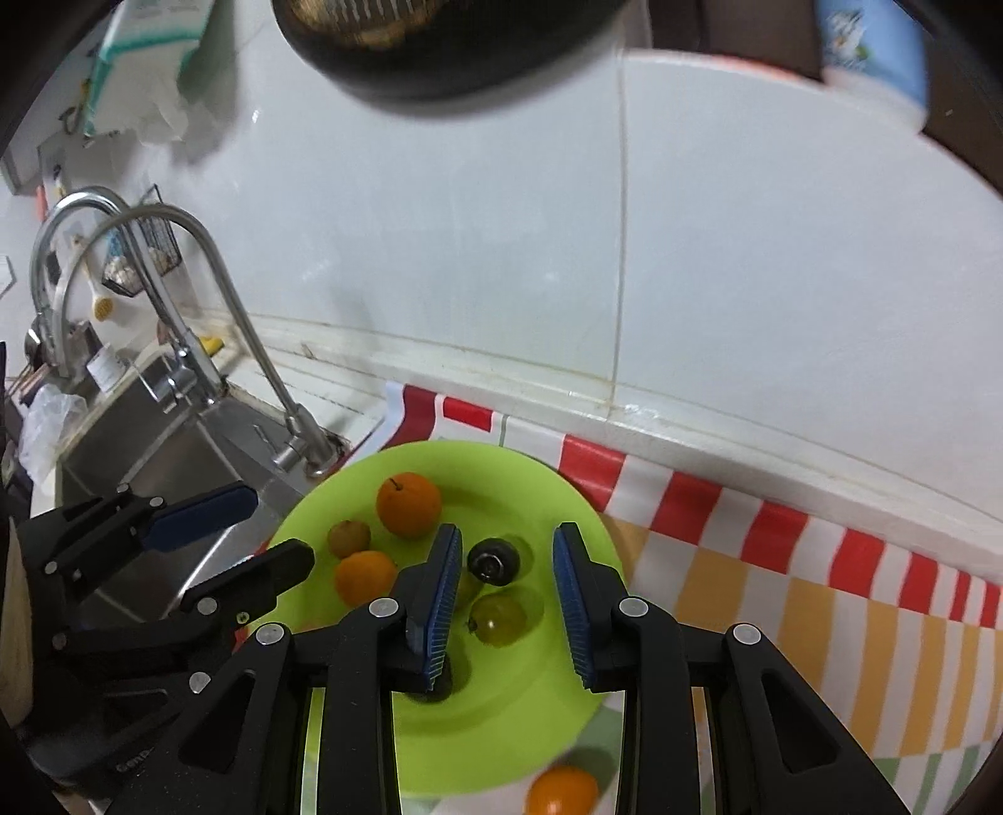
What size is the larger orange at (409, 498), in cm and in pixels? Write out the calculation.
Actual span ≈ 3.9 cm
Endpoints: (409, 472), (409, 538)
Span in pixels = 538 − 472 = 66 px
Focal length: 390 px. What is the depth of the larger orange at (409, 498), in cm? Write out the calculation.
Distance = focal length × actual span ÷ span in pixels = 390 × 3.9 ÷ 66 = 23.0 cm
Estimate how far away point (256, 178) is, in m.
0.233
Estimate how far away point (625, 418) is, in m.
0.230
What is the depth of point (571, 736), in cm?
13.0
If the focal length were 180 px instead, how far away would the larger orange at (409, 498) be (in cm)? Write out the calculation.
Distance = focal length × actual span ÷ span in pixels = 180 × 3.9 ÷ 66 = 10.6 cm
